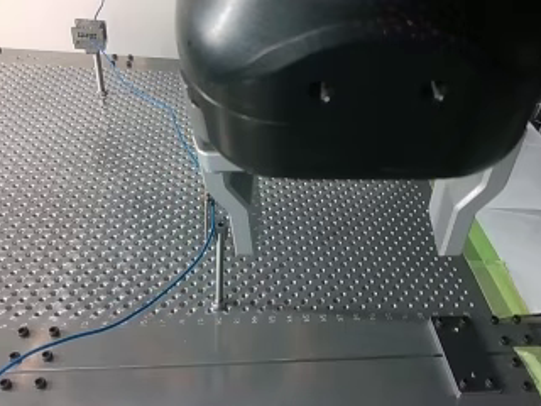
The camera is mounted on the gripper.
[request] Can you tell me whether point (x=176, y=329) or point (x=97, y=244) is closer to the camera?
[reply] Point (x=176, y=329)
[request] Please report the distance between the lens and point (x=401, y=198). (in meters)
[reply] Approx. 0.777 metres
[request] Find the depth of point (x=325, y=342). (in meters)
[reply] Approx. 0.563 metres
[request] How much distance separates the camera from point (x=496, y=220)? (in meters)
[reply] Approx. 0.756 metres
[request] What's the camera's distance to point (x=323, y=198)? (in meters)
[reply] Approx. 0.761 metres
[request] For this image, determine the depth of point (x=125, y=234). (in meters)
[reply] Approx. 0.672 metres
[request] In the actual world, point (x=323, y=198) is how far from point (x=97, y=244)? (in meters)
[reply] Approx. 0.317 metres
